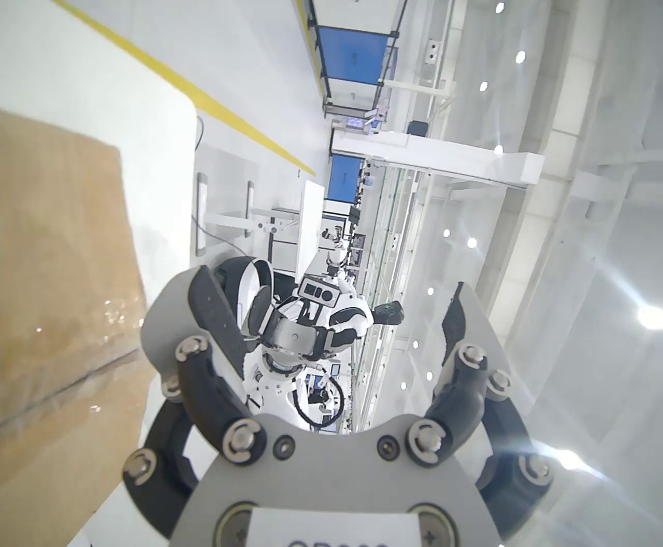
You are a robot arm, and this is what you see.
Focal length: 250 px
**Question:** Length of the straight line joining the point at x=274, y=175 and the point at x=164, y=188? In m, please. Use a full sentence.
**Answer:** The estimated distance from the point at x=164, y=188 to the point at x=274, y=175 is 2.67 m.

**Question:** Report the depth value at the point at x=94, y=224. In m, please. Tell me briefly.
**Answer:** The depth at the point at x=94, y=224 is 0.13 m.

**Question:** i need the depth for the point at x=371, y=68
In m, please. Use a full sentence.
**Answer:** The estimated depth of the point at x=371, y=68 from the camera is 3.77 m.

